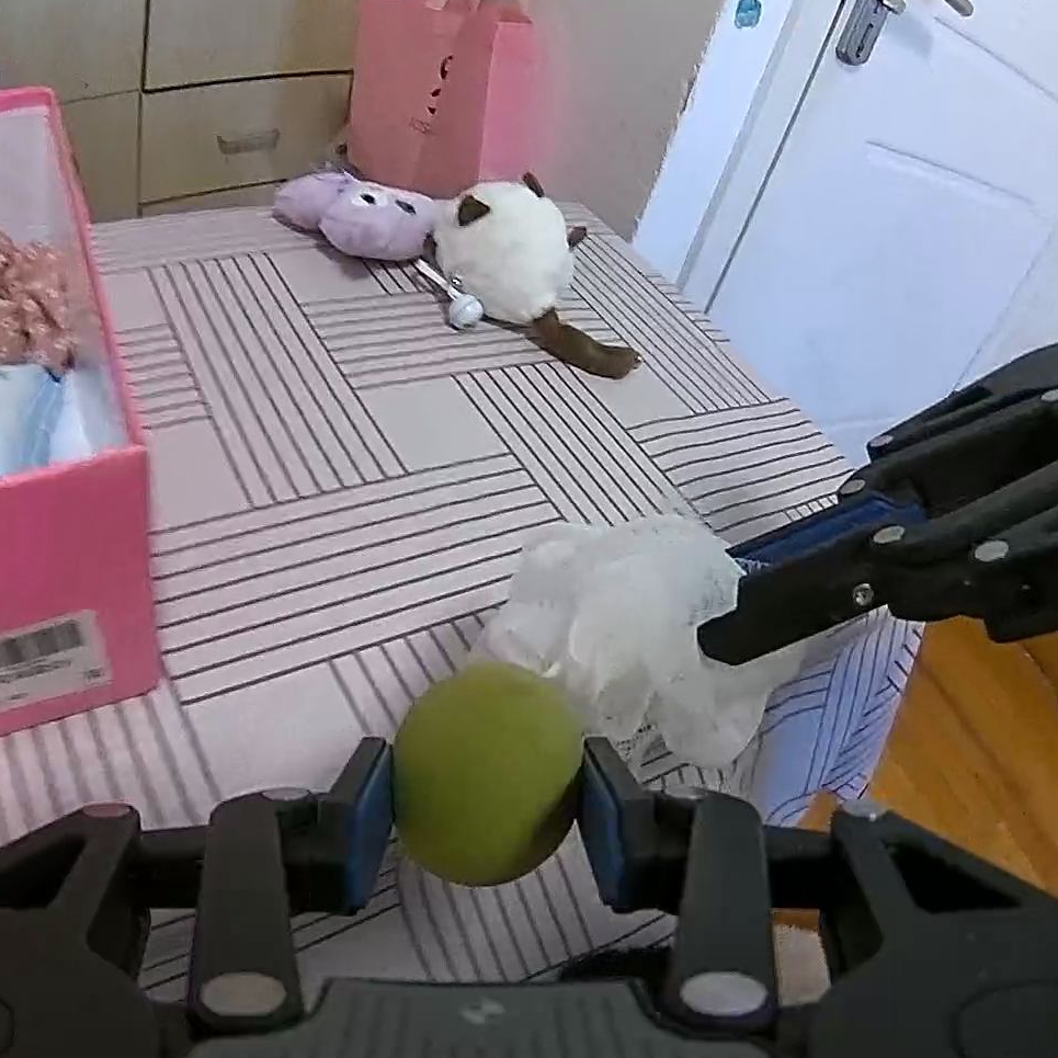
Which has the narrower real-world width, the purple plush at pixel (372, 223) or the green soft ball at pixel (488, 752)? The green soft ball.
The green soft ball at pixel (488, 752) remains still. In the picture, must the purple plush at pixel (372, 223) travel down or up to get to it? Down.
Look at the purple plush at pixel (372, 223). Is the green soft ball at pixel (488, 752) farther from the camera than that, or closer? Closer.
